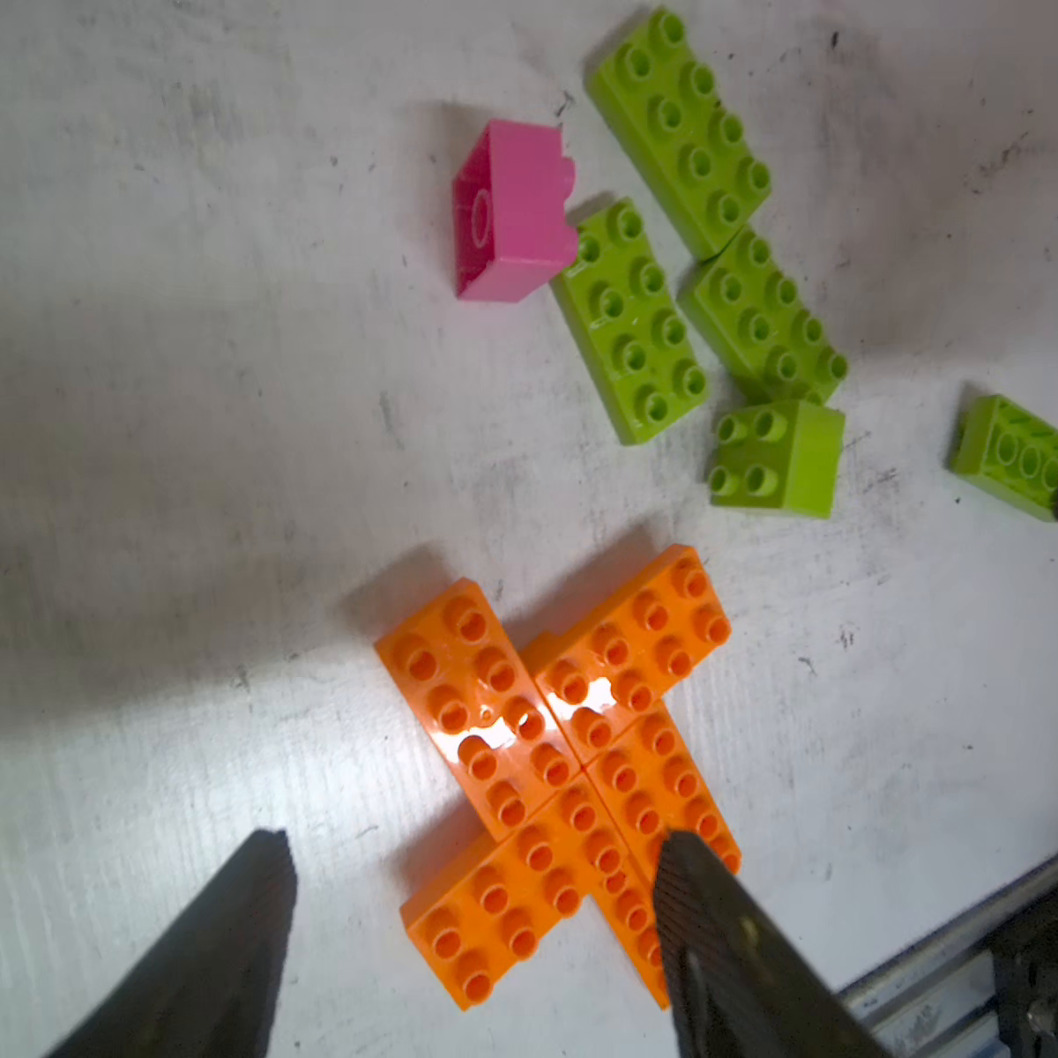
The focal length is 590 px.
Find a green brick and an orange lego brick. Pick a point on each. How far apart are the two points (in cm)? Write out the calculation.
Green brick: pixel (651, 85), depth ≈ 17.6 cm
Orange lego brick: pixel (452, 659), depth ≈ 15.7 cm
Gap in the image plane ≈ 16.7 cm
Depth gap = 17.6 − 15.7 = 1.9 cm
Distance = √(gap in the image plane² + depth gap²) = √(16.7² + 1.9²) = 16.8 cm
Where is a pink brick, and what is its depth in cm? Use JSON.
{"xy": [517, 240], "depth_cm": 14.3}
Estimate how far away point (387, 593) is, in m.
0.169
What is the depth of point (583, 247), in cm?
17.1
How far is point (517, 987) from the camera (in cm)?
19.1
